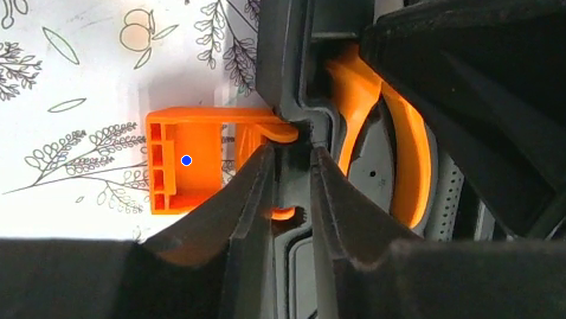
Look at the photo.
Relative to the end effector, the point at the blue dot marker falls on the left.
